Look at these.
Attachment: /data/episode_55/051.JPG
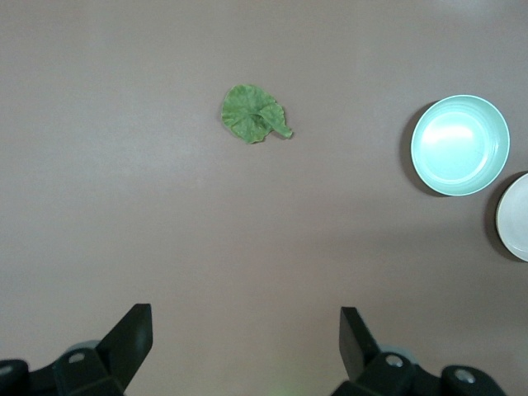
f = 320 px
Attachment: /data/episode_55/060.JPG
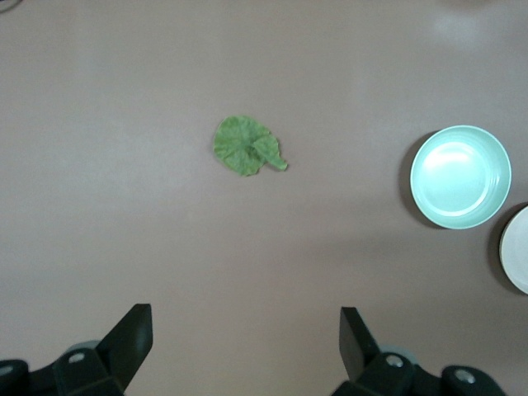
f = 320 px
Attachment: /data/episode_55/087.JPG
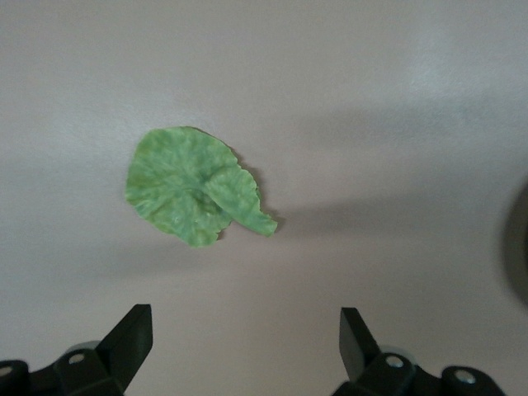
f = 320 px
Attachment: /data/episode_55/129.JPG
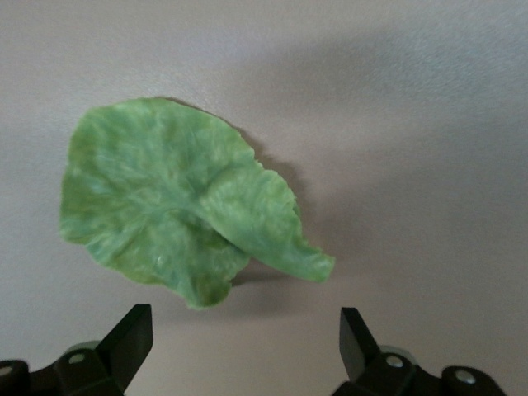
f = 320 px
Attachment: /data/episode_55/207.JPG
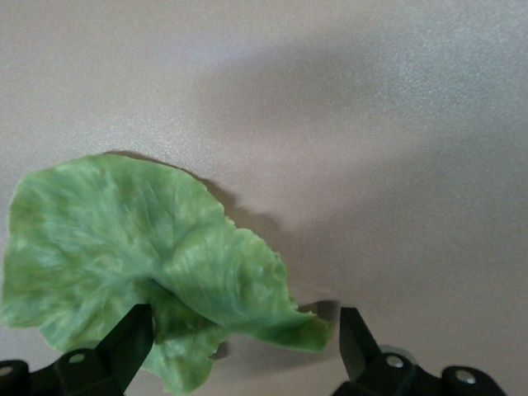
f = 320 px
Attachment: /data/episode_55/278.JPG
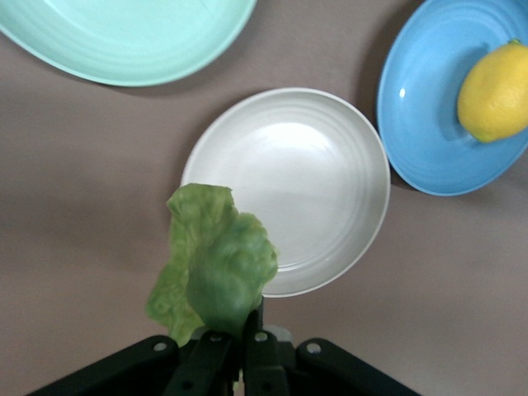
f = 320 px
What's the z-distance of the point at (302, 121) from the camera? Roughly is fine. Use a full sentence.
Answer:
The point at (302, 121) is at a depth of 28 cm.
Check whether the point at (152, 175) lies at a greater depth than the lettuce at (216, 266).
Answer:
Yes
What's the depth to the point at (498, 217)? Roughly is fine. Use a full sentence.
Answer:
Looking through the camera, the point at (498, 217) is about 39 cm away.
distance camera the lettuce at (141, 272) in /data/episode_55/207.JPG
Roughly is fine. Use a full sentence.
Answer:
The camera sees the lettuce at (141, 272) in /data/episode_55/207.JPG at a depth of 15 cm.
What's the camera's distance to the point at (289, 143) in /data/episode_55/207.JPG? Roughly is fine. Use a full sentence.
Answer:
Relative to the camera, the point at (289, 143) in /data/episode_55/207.JPG sits at a depth of 14 cm.
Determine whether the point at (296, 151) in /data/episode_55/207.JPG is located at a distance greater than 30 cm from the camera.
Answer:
No
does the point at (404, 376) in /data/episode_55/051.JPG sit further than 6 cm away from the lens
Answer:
Yes
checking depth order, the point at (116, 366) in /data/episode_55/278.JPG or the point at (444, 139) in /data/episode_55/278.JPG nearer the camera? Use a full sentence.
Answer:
Between the point at (116, 366) in /data/episode_55/278.JPG and the point at (444, 139) in /data/episode_55/278.JPG, the one more in the foreground is the point at (116, 366) in /data/episode_55/278.JPG.
